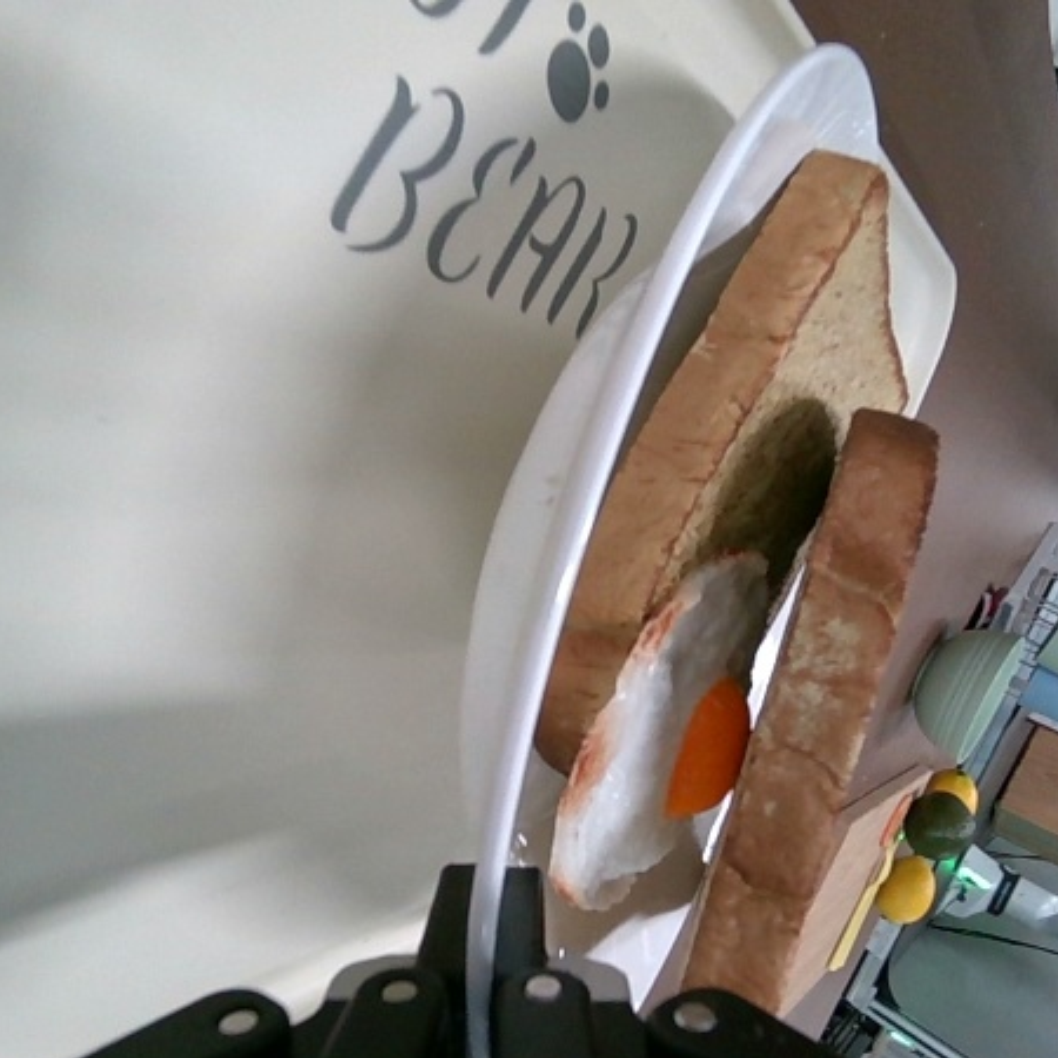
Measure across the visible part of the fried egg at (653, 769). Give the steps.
True span ≈ 8.2 cm
Edge pixels: (580, 907), (765, 563)
Span in the image = √((765 - 580)² + (907 - 563)²) = 391 px
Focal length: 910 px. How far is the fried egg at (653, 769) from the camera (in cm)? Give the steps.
Distance from the camera = focal length × true span / span in the image = 910 × 8.2 / 391 = 19.1 cm
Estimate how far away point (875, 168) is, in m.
0.173
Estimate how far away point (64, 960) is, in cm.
17.5
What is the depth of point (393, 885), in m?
0.256
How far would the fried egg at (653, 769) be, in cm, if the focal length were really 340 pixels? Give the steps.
Distance from the camera = focal length × true span / span in the image = 340 × 8.2 / 391 = 7.1 cm
